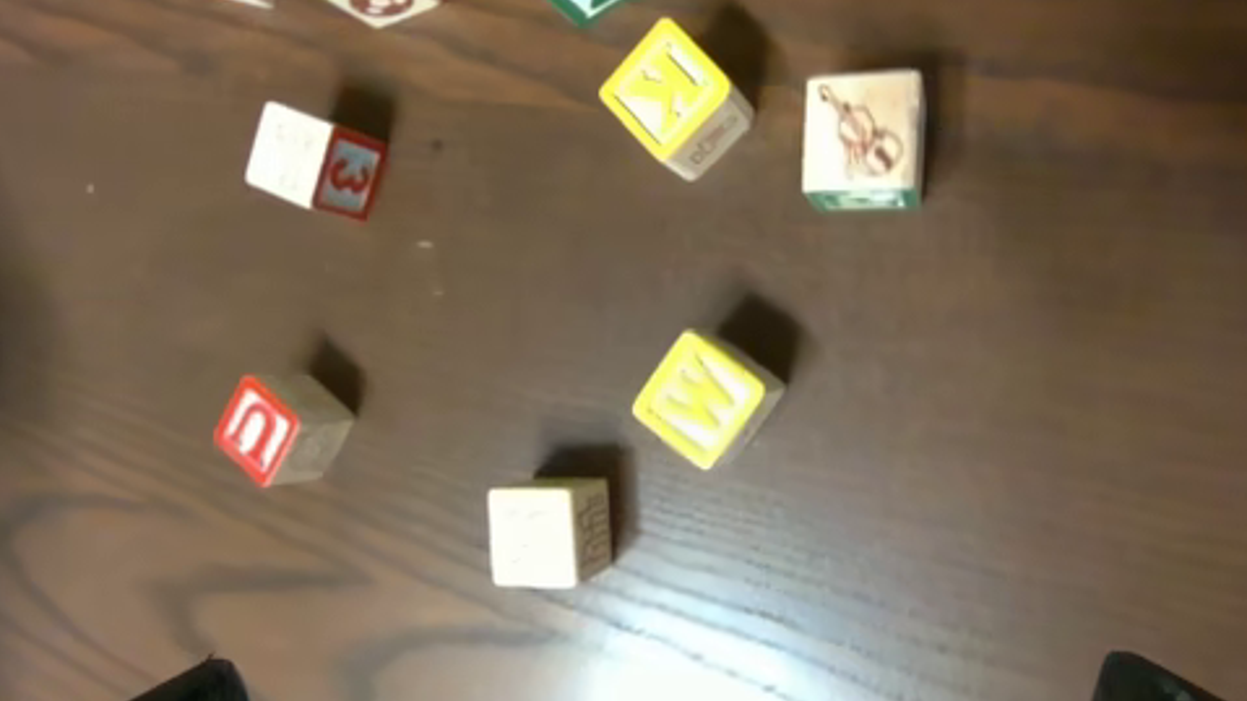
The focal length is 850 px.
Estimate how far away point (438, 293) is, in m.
0.304
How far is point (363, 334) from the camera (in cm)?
31.6
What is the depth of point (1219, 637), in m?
0.227
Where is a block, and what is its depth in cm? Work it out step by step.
Location: (670, 95)
Opposite edges: (630, 55), (726, 151)
Size in pixels = sqrt((726 - 630)^2 + (151 - 55)^2) = 136 px
True size ≈ 4.0 cm
Distance = focal length * true size / size in pixels = 850 * 4.0 / 136 = 25.0 cm
